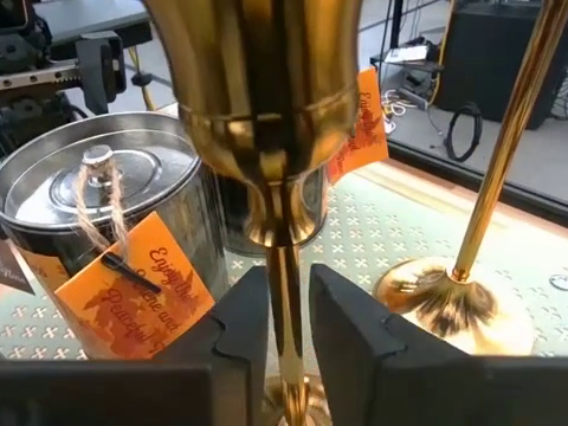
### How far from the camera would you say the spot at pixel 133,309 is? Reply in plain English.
Maybe 4.4 inches.

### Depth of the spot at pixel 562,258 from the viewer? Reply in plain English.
Roughly 16.0 inches from the viewpoint.

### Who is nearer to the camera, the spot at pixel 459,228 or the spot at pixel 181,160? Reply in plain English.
The spot at pixel 181,160, I think.

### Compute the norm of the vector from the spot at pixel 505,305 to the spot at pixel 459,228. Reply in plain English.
Just about 11.2 inches.

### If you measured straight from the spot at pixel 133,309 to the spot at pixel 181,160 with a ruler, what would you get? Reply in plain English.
The distance is about 2.2 inches.

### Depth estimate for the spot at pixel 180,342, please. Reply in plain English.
The spot at pixel 180,342 sits about 2.4 inches away.

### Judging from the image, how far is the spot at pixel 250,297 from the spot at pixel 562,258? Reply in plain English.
My estimate is 17.2 inches.

